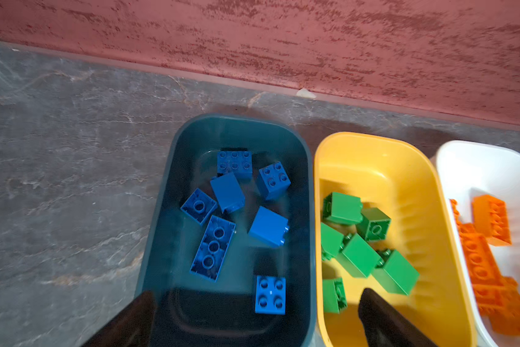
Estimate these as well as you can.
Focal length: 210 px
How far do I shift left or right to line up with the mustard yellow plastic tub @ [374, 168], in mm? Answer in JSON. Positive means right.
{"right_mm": 184}
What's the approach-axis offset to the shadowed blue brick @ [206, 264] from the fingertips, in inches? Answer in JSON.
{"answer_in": 4.5}
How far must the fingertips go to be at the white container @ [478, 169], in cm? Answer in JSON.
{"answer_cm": 42.6}
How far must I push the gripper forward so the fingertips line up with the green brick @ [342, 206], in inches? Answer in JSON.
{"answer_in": 6.4}
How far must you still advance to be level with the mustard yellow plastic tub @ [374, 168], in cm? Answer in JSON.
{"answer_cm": 23.0}
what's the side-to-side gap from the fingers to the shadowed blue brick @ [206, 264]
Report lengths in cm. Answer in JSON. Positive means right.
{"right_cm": -5.5}
